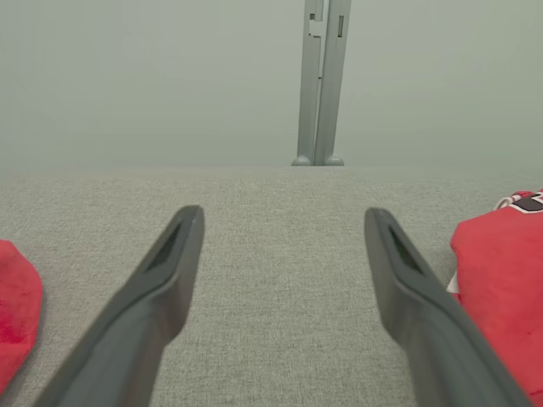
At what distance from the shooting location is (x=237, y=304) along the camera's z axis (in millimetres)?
270

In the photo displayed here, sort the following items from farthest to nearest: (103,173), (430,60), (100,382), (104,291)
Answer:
(430,60) > (103,173) > (104,291) > (100,382)

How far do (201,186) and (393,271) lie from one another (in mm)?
350

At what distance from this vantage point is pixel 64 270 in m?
0.299

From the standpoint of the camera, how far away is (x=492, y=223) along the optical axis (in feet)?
0.870

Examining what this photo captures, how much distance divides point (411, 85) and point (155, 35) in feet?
1.542

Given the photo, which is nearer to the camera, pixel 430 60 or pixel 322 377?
pixel 322 377

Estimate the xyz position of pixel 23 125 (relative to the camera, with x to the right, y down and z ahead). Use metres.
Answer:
(-0.451, -0.143, 0.729)

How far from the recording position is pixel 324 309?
0.872ft

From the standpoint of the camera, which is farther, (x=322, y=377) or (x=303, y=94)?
(x=303, y=94)

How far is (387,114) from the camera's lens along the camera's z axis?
0.781 meters

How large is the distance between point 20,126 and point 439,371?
2.750ft

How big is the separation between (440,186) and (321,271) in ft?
0.663

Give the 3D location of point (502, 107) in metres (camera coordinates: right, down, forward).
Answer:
(0.459, -0.191, 0.791)

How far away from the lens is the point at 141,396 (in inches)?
2.75

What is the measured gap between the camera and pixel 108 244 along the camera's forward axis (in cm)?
32.5

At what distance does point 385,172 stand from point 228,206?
0.626 feet

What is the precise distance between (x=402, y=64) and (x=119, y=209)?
58.5cm

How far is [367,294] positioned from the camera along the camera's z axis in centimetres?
27.9

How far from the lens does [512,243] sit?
9.18 inches

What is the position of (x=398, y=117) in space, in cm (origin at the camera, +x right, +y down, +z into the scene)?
(24.9, -16.7, 78.7)

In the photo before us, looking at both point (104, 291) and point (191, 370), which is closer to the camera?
point (191, 370)

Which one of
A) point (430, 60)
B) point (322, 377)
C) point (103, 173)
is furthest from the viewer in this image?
point (430, 60)
